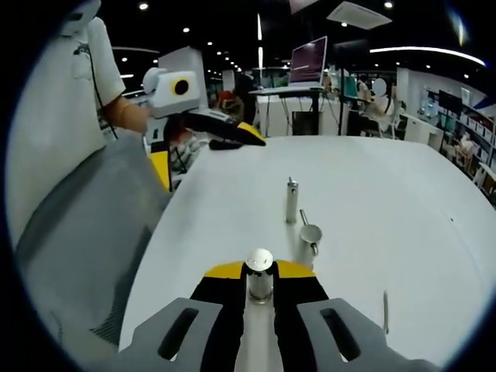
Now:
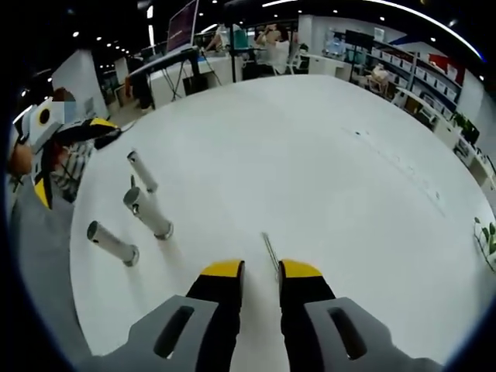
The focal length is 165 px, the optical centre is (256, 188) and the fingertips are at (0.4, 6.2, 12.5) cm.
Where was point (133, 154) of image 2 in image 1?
[293, 185]
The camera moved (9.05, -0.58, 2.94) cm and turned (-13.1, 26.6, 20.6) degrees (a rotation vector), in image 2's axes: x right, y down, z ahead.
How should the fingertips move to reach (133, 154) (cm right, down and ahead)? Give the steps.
Same point in image 1: (293, 185)
Lens distortion: too large to triangulate
Estimated depth ≈ 15.0 cm
Right of the camera ≈ -14.3 cm
Down from the camera ≈ -4.0 cm
Offset = (right, down, depth) - fingertips = (-14.3, -4.0, 15.0) - (0.4, 6.2, 12.5) = (-14.7, -10.2, 2.5) cm
If I closed now, would that point be between the fingertips? no
